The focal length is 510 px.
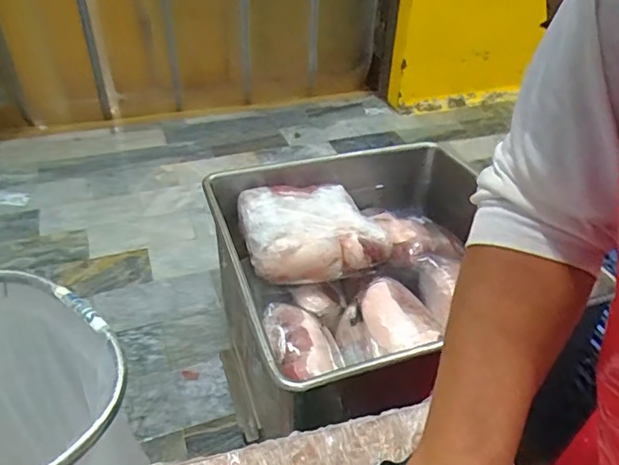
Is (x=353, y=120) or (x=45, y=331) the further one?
(x=353, y=120)

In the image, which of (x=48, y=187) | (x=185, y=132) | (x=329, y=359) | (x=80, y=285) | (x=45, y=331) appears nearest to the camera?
(x=45, y=331)

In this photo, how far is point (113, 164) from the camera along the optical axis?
7.797 feet

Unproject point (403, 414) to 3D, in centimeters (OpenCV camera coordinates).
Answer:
(10.8, 21.0, 58.8)

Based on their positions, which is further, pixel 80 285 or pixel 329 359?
pixel 80 285

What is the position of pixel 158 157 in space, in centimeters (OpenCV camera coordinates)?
(-70.8, -35.3, 239.8)

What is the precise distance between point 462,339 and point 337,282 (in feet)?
2.47

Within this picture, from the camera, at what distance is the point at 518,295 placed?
36.3 cm

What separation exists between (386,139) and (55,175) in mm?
1555

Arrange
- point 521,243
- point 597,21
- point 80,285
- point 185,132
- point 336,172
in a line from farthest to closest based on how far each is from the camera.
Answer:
point 185,132 → point 80,285 → point 336,172 → point 521,243 → point 597,21

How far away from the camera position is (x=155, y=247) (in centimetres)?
190.7

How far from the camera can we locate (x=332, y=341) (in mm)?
970

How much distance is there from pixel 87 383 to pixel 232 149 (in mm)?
1809

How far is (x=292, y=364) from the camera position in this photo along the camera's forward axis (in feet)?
2.94

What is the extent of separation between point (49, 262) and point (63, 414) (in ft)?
3.37

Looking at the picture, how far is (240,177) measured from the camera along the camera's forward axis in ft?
3.99

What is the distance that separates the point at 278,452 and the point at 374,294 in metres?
0.52

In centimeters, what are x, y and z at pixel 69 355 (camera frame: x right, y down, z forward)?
(-35.5, 18.2, 75.6)

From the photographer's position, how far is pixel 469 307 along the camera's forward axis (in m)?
0.38

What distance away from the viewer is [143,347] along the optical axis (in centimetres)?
155.3

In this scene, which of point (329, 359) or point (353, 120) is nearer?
point (329, 359)

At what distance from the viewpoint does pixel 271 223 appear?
108.8cm

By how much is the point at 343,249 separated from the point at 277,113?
177.8 centimetres
